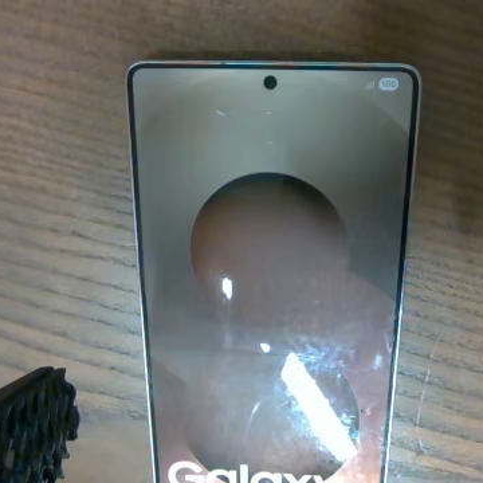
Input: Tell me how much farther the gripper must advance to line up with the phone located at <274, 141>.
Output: 4 centimetres
